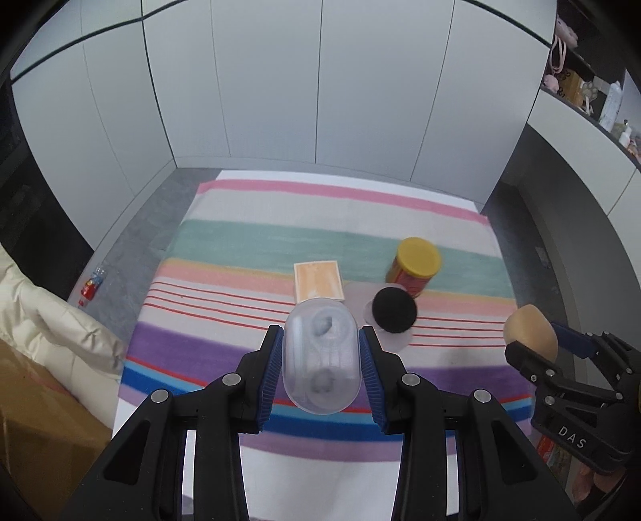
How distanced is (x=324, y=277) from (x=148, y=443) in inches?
9.08

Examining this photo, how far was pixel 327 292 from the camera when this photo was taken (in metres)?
0.253

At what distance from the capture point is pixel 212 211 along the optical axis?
1.261 feet

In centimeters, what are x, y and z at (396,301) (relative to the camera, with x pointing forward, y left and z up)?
(26.1, -8.6, -3.4)

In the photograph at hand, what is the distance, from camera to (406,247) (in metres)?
0.275

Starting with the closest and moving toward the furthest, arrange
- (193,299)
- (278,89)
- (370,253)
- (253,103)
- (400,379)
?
1. (400,379)
2. (193,299)
3. (370,253)
4. (278,89)
5. (253,103)

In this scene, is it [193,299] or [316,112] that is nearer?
[193,299]

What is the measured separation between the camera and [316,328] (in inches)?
4.40

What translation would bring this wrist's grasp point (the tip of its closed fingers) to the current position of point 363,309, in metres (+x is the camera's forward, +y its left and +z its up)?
(0.135, -0.050, -0.007)

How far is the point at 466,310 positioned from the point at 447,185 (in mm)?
967

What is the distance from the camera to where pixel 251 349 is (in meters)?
0.261

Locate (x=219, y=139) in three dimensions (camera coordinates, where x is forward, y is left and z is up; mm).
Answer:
(1069, 514, 678)

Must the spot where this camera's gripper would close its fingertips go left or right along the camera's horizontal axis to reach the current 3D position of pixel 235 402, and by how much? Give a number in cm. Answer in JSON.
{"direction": "left", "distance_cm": 2.7}

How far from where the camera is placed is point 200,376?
0.237 meters

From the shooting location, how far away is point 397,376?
0.259 ft

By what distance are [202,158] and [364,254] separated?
4.190ft

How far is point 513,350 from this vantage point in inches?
5.05

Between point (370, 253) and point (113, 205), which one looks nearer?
point (370, 253)

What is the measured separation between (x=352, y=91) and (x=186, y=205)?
0.915 meters

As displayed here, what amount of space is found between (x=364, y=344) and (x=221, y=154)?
1.356 m

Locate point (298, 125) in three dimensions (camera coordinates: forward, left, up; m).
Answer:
(0.959, 0.093, 0.647)

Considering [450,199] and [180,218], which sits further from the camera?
[180,218]

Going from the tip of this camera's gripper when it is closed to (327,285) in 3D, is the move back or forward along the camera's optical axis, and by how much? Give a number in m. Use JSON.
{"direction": "forward", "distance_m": 0.128}

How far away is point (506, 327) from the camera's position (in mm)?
145

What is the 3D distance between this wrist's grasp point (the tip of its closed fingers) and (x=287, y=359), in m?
0.027

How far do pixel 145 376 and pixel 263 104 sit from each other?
42.88 inches

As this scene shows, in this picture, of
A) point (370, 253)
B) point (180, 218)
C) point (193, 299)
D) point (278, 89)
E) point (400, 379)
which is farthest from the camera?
point (180, 218)
